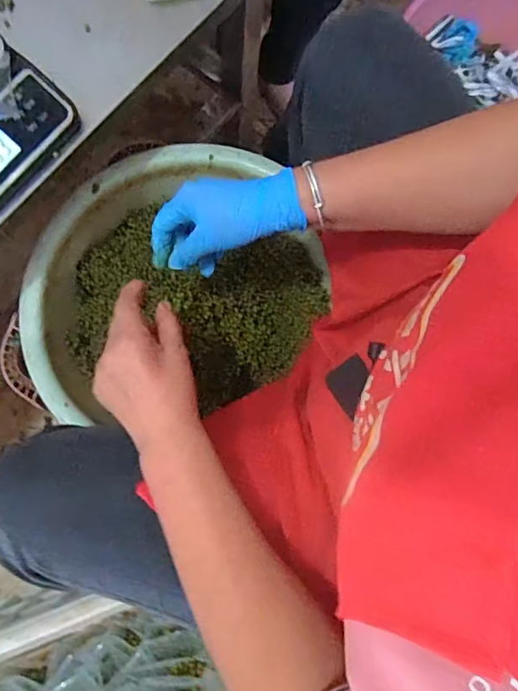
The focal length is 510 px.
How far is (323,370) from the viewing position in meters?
0.527

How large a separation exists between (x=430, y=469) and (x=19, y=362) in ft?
1.566

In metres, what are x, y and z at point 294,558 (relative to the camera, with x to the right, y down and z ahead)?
(0.023, 0.160, 0.398)

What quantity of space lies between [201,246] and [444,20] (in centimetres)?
85.4

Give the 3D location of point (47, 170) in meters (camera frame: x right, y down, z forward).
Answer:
(-0.207, -0.171, 0.468)

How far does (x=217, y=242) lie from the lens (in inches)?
17.22

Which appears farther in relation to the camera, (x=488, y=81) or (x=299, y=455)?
(x=488, y=81)

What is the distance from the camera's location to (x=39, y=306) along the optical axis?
563 mm

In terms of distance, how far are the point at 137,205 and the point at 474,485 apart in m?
0.549

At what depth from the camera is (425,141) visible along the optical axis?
0.402 metres

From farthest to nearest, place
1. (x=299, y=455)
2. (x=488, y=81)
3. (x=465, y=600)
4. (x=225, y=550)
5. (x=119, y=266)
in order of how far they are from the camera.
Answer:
(x=488, y=81)
(x=119, y=266)
(x=299, y=455)
(x=225, y=550)
(x=465, y=600)

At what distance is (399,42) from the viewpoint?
491 mm

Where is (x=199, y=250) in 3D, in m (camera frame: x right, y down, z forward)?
(-0.055, -0.085, 0.446)

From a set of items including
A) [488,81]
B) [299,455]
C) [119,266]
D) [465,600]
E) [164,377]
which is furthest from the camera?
[488,81]

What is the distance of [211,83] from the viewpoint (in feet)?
2.491

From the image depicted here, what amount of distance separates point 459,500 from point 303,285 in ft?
1.479

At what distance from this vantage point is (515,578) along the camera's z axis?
0.187m

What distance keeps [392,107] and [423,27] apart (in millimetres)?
627

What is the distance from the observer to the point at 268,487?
1.372ft

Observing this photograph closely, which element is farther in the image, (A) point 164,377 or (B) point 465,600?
(A) point 164,377

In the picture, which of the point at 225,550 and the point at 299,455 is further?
the point at 299,455

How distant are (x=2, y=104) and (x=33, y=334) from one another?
0.240m

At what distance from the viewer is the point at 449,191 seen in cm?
39.4
